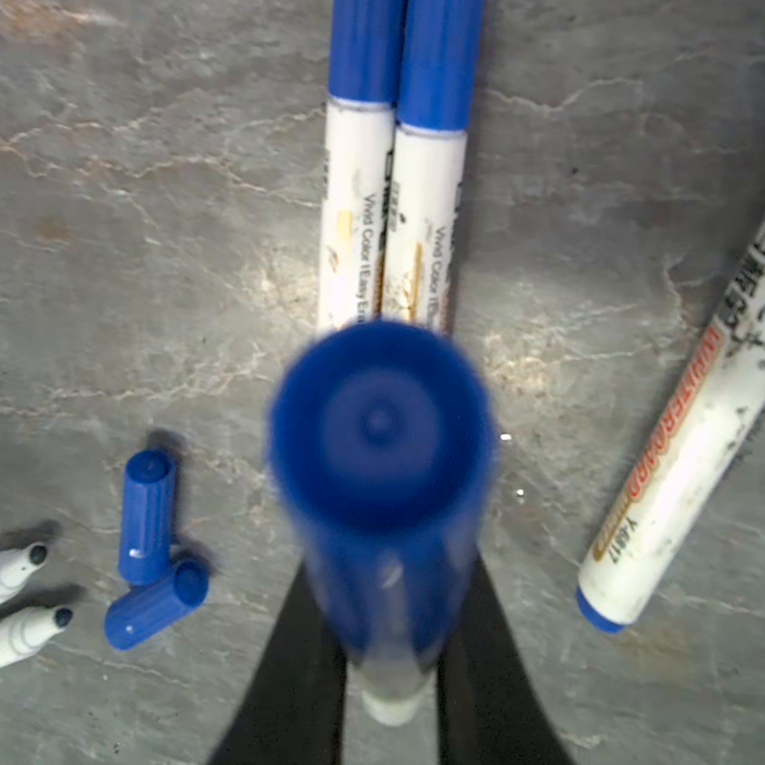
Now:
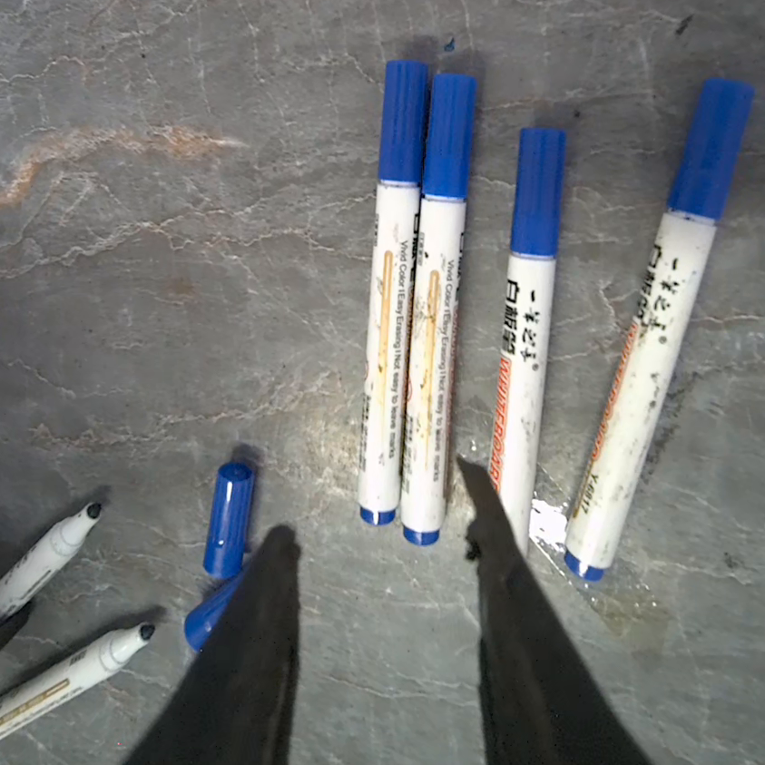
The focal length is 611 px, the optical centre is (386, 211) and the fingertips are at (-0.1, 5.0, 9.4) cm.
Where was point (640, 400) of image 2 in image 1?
[713, 440]
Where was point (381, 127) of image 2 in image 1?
[333, 6]
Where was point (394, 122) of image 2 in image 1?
[353, 4]
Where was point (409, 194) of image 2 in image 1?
[377, 121]
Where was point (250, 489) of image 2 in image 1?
[171, 485]
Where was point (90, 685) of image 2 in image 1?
[3, 665]
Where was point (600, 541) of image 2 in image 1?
[630, 598]
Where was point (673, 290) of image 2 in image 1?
out of view
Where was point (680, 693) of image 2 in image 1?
[699, 724]
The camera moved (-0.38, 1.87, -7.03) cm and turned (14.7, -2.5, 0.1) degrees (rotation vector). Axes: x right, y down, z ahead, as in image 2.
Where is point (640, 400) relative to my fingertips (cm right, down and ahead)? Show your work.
Match in image 1: (713, 440)
Lens distortion: small
Corrected for the turn = (713, 440) rotated by (-14.7, 2.5, -0.1) degrees = (801, 652)
Shift in y = 652 - 400 = 252 px
Pixels from centre = 652 - 211 = 441 px
Depth = (focal length · move down - pixels from centre · move ahead) / shift = (611 · 1.87 - 441 · (-7.03)) / 252 = (1142.57 - (-3100.23)) / 252 = 4242.8 / 252 = 16.8 cm
Right of the camera ≈ 7.0 cm
Down from the camera ≈ 4.9 cm
From the fingertips = (right, down, depth) - fingertips = (7.0, 4.9, 16.8) - (-0.1, 5.0, 9.4) = (7.1, -0.1, 7.4) cm
Between the fingers? no
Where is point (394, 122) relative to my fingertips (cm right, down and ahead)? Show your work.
Match in image 1: (353, 4)
Lens distortion: small
Corrected for the turn = (353, 4) rotated by (-14.7, 2.5, -0.1) degrees = (381, 168)
Shift in y = 168 - 122 = 46 px
Pixels from centre = 168 - 211 = -43 px
Depth = (focal length · move down - pixels from centre · move ahead) / shift = (611 · 1.87 - (-43) · (-7.03)) / 46 = (1142.57 - 302.29) / 46 = 840.28 / 46 = 18.3 cm
Right of the camera ≈ 0.2 cm
Down from the camera ≈ -2.5 cm
From the fingertips = (right, down, depth) - fingertips = (0.2, -2.5, 18.3) - (-0.1, 5.0, 9.4) = (0.3, -7.5, 8.9) cm
Between the fingers? no
